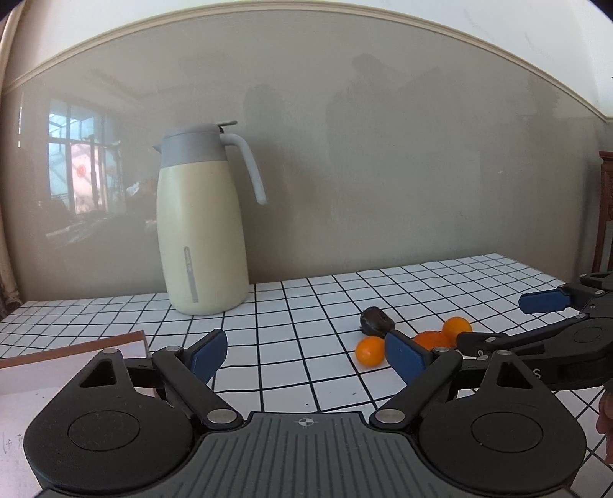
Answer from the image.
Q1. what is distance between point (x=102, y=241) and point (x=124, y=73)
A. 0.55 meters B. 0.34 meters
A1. B

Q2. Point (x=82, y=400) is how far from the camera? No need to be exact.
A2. 0.05 meters.

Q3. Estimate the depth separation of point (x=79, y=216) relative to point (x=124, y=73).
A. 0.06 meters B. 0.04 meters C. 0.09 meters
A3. A

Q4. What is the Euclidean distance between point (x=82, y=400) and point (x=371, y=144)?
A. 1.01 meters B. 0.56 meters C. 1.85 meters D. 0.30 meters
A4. B

